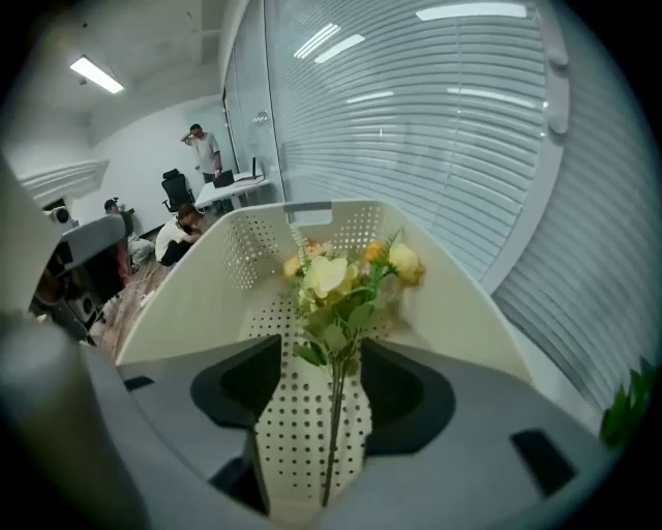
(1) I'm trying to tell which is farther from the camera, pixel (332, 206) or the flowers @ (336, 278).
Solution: Pixel (332, 206).
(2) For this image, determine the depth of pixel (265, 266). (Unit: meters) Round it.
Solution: 0.28 m.
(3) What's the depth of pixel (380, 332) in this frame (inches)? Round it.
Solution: 8 in.
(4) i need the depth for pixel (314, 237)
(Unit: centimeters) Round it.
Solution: 25 cm.
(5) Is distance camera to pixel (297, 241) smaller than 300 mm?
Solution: Yes.
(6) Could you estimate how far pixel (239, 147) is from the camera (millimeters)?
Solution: 1843 mm.
